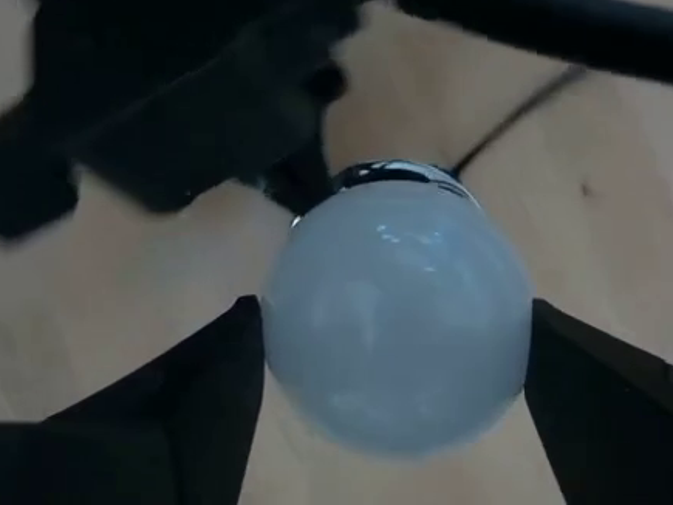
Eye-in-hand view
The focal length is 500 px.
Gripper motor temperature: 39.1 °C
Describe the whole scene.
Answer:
A round, whitish globe that looks like a light bulb sits between two dark gripper fingers, with a shiny metallic part behind it. Blurry black parts cross the top of the view, and a thin dark line runs behind them. The background is a pale, wood-like surface.
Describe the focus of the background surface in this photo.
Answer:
Soft and blurry
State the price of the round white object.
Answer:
Can't tell from the photo
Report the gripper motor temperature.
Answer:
39.1 °C
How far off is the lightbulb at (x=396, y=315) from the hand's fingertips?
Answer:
1.3 centimeters
